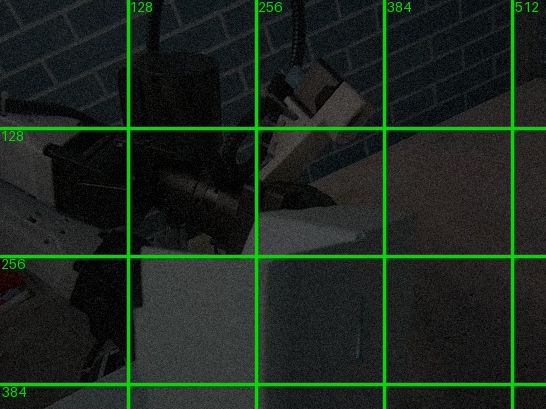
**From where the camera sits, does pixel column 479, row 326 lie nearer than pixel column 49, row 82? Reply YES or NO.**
YES

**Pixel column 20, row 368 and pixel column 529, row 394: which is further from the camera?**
Pixel column 20, row 368

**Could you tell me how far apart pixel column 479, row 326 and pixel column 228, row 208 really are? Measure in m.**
0.261 meters

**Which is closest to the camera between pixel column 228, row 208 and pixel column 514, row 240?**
Pixel column 228, row 208

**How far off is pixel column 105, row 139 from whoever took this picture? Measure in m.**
0.324 meters

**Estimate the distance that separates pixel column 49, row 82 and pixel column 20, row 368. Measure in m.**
0.419 meters

